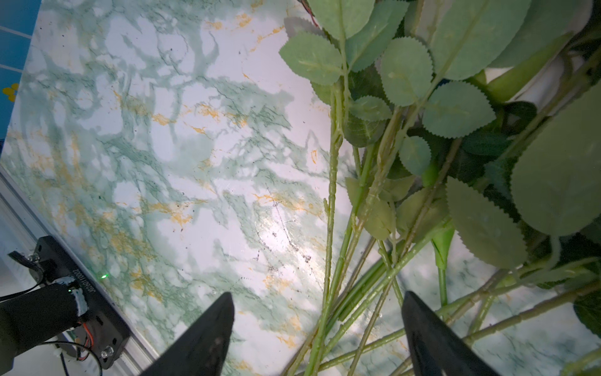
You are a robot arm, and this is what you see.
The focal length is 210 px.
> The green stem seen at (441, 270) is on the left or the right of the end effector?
Right
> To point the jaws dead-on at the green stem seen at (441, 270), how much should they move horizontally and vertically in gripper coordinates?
10.5 centimetres to the right, then 4.9 centimetres down
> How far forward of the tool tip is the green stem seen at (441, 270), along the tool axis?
6.3 centimetres
